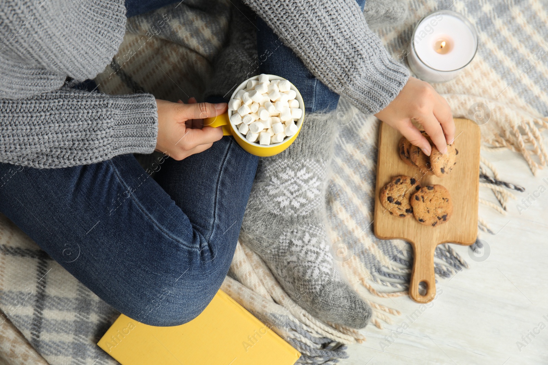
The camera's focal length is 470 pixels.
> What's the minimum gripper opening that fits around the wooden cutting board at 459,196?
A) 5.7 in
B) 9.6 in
A
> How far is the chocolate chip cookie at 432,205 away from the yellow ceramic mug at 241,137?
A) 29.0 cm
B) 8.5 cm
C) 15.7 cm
A
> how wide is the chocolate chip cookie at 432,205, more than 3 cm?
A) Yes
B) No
A
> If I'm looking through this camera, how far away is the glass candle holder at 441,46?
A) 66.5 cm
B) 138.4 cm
A
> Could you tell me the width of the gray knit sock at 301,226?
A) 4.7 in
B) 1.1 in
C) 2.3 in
A
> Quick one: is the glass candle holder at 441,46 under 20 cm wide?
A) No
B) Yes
B
